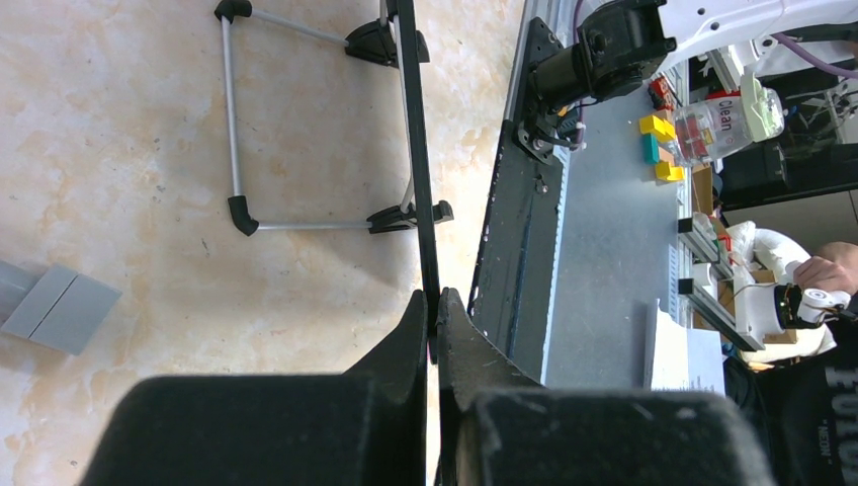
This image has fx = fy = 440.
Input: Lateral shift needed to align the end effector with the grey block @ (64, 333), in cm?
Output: Left by 16.1 centimeters
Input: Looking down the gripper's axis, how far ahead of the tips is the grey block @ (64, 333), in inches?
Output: 0.4 inches
